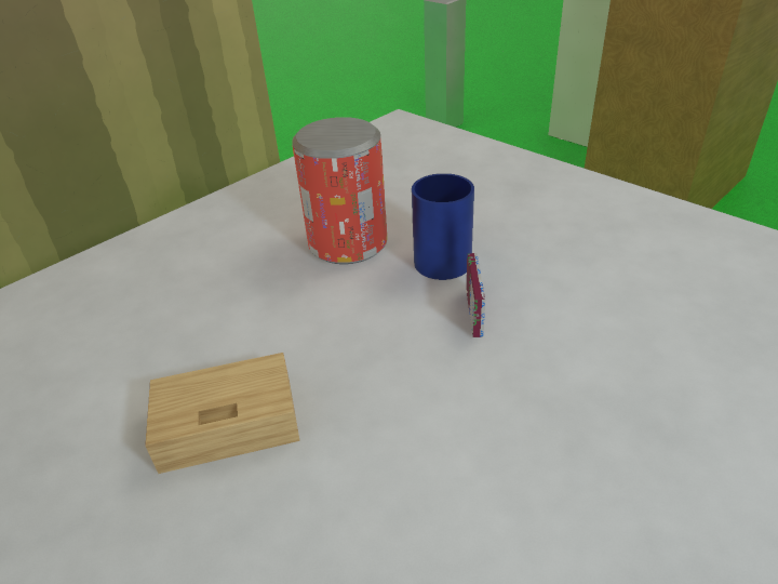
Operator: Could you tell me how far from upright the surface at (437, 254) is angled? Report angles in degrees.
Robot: 0 deg
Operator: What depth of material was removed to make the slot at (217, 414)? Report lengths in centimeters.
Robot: 0.8 cm
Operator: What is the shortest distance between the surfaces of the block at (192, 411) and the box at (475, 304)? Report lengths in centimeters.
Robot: 14.0 cm
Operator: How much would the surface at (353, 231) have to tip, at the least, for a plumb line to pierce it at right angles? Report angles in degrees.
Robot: 90 deg
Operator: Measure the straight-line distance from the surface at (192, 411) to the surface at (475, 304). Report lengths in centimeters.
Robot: 20.7 cm
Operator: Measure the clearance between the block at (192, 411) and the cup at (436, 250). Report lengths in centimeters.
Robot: 15.6 cm
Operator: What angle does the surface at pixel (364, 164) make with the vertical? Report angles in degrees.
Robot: 0 deg
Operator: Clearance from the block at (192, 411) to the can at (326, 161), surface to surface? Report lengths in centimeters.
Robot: 14.0 cm
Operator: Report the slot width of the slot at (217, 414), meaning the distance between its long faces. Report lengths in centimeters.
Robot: 1.2 cm
